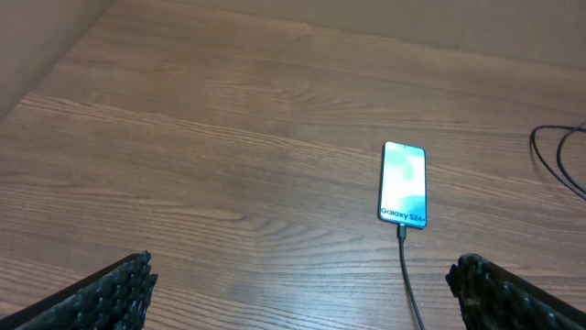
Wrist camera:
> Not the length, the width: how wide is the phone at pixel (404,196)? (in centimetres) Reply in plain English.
From the image, the width of the phone at pixel (404,196) is estimated at 7.8 cm.
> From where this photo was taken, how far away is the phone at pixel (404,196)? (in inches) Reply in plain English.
Measured from the camera, the phone at pixel (404,196) is 19.1 in away.
